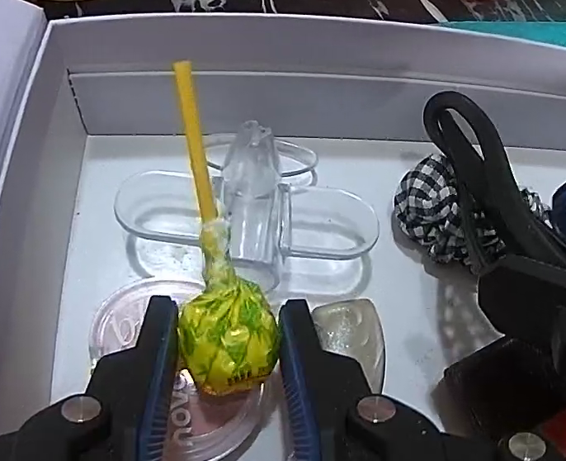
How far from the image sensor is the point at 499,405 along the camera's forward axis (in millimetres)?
120

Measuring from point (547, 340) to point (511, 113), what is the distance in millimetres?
104

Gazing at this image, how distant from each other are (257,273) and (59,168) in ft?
0.218

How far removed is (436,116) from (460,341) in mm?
72

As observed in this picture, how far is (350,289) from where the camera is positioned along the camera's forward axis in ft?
0.525

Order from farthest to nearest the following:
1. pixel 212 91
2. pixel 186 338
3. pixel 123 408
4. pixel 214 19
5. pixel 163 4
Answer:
pixel 163 4
pixel 212 91
pixel 214 19
pixel 186 338
pixel 123 408

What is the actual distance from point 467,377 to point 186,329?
7.3 centimetres

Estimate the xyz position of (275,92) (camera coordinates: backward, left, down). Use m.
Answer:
(-0.156, 0.002, -0.043)

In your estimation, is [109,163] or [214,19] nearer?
[214,19]

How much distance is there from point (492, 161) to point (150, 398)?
3.96 inches

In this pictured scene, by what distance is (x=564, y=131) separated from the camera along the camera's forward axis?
180mm

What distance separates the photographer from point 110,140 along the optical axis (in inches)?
6.64

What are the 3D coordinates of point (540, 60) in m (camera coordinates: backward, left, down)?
(-0.148, -0.088, -0.054)

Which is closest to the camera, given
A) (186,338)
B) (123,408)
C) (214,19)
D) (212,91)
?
(123,408)

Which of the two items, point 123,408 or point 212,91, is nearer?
point 123,408

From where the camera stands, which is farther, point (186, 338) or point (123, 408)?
point (186, 338)

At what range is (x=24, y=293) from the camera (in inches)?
4.56

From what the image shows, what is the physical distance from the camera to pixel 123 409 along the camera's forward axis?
81 millimetres

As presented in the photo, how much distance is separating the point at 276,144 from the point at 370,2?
12.1cm

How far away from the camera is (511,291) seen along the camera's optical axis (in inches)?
3.92

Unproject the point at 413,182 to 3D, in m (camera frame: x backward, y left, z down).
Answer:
(-0.156, -0.041, -0.014)

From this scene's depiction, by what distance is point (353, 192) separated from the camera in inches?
6.84

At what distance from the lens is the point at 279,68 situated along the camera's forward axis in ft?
0.488
